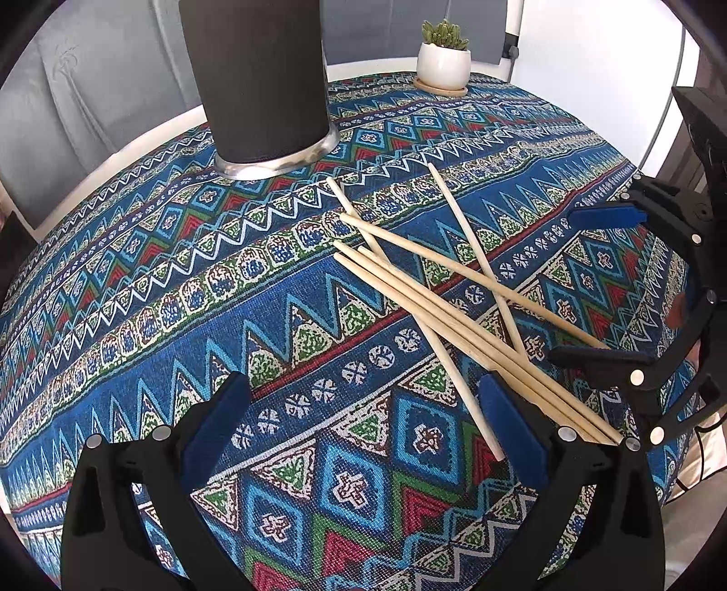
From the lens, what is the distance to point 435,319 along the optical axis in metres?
0.125

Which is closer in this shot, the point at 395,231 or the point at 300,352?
the point at 300,352

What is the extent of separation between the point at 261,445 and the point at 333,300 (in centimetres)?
7.6

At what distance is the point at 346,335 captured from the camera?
12.7cm

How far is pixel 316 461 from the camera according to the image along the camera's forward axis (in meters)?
0.098

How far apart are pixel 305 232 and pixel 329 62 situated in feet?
1.452

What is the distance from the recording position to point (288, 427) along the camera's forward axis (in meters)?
0.105

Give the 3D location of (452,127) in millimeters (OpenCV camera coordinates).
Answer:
(90, -169, 235)

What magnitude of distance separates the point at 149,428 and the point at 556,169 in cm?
38.0

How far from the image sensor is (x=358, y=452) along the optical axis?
0.327 ft

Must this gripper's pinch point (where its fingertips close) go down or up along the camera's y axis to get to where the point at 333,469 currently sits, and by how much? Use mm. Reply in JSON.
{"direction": "down", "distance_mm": 34}

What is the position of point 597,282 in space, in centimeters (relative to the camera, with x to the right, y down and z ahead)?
(16.0, -0.9, 14.2)

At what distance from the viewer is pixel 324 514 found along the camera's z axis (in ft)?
0.279

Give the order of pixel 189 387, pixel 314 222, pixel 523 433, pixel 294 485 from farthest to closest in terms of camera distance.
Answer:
pixel 314 222 → pixel 189 387 → pixel 294 485 → pixel 523 433

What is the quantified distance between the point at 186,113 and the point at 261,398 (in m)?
0.463

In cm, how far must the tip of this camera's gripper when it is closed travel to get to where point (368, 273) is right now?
4.8

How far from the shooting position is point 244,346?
12.4 centimetres

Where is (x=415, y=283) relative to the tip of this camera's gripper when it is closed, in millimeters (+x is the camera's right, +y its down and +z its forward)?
(26, -41, 3)

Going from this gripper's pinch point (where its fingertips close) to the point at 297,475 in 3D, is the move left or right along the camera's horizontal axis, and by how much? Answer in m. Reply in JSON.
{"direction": "left", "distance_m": 0.026}

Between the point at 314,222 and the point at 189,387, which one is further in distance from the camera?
the point at 314,222

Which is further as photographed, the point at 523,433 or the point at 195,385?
the point at 195,385

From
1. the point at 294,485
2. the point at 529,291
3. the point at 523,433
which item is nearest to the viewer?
the point at 523,433

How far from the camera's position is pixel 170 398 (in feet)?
0.353

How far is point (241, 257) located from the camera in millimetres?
149

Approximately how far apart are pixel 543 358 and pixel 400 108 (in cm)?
28.9

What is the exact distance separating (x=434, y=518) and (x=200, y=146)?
1.180 feet

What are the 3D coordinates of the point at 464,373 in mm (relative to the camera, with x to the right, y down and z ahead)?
(45, 34, 115)
